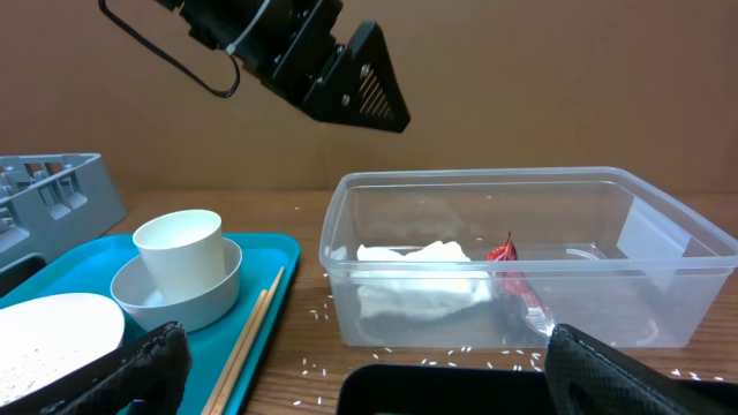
In the gripper's forward direction, the gap from the tips to the pale bowl near (190,302) measures 19 centimeters.
Compared with the fingertips, the pale bowl near (190,302) sits off to the side by 15 centimeters left.
